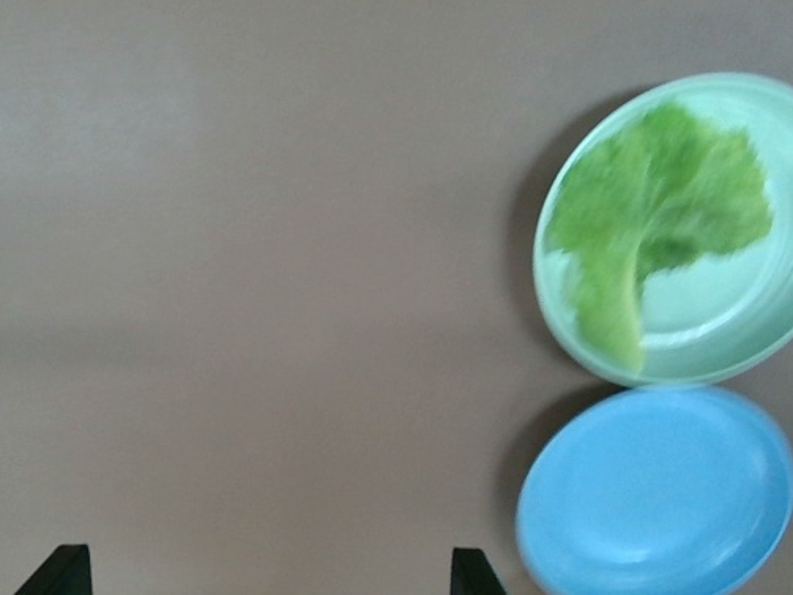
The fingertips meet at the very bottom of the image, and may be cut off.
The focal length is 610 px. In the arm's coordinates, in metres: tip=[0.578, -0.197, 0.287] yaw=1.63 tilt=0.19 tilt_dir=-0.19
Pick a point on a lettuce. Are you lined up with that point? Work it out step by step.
Lettuce: pixel (658, 217)
Spot straight below the gripper: (313, 327)
Offset right in the picture ~ 0.226 m
Offset up in the picture ~ 0.077 m
Picture right, in the arm's axes = (cos(yaw), sin(yaw)) = (cos(1.63), sin(1.63)) = (-0.059, 0.998)
Picture up, in the arm's axes = (-sin(yaw), cos(yaw)) = (-0.998, -0.059)
Move = offset right * picture right + offset up * picture up = 0.226 * (-0.059, 0.998) + 0.077 * (-0.998, -0.059) = (-0.090, 0.221) m
Goal = tip + move = (0.578, -0.197) + (-0.090, 0.221) = (0.488, 0.024) m
Length of the move = sqrt((-0.090)**2 + 0.221**2) = 0.239 m
Lined up (within 0.02 m)? 0.239 >= 0.02, so no
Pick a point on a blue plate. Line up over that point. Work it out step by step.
Blue plate: pixel (658, 502)
Spot straight below the gripper: (313, 327)
Offset right in the picture ~ 0.265 m
Offset up in the picture ~ -0.143 m
Picture right, in the arm's axes = (cos(yaw), sin(yaw)) = (cos(1.63), sin(1.63)) = (-0.059, 0.998)
Picture up, in the arm's axes = (-sin(yaw), cos(yaw)) = (-0.998, -0.059)
Move = offset right * picture right + offset up * picture up = 0.265 * (-0.059, 0.998) + (-0.143) * (-0.998, -0.059) = (0.127, 0.273) m
Goal = tip + move = (0.578, -0.197) + (0.127, 0.273) = (0.705, 0.076) m
Length of the move = sqrt(0.127**2 + 0.273**2) = 0.301 m
Lined up before moving (within 0.02 m)? 0.301 >= 0.02, so no
